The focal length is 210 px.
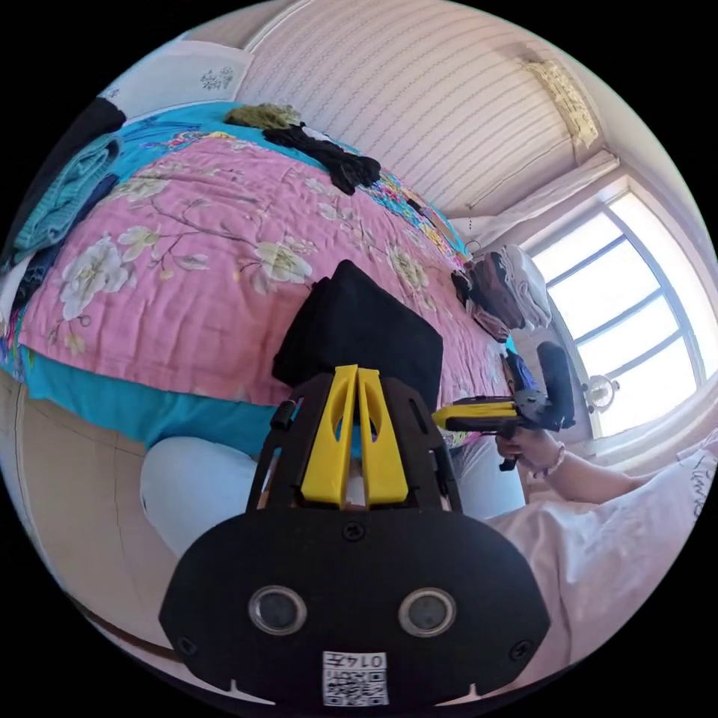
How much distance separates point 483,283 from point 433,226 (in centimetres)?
76.3

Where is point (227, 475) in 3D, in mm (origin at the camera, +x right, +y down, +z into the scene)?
(-181, 145, 224)

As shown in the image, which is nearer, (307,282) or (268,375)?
(268,375)

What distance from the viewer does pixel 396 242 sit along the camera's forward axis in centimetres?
71.6

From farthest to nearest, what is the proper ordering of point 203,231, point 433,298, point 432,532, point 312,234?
point 433,298
point 312,234
point 203,231
point 432,532

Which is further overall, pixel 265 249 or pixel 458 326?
pixel 458 326

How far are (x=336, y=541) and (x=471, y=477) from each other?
635 mm

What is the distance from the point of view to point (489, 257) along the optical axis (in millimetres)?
846

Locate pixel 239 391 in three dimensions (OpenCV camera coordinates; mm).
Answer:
(-161, 33, 247)

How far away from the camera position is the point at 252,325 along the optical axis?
274mm

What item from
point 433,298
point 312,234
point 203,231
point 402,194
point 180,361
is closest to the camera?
point 180,361

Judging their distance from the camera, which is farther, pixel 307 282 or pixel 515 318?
pixel 515 318

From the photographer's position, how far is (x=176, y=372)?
0.197 meters

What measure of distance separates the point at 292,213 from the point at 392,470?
1.850ft

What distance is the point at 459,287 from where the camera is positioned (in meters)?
0.900

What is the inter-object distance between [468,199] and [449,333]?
2.328 meters

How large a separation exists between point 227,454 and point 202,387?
0.102 m

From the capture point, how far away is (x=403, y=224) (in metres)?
0.871

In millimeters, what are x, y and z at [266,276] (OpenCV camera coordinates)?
(-160, -149, 310)

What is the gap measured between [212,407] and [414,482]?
26.8 cm

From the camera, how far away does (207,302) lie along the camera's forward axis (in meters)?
0.236

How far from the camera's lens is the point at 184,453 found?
19.6 cm

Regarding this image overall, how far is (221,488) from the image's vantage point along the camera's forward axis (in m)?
0.205
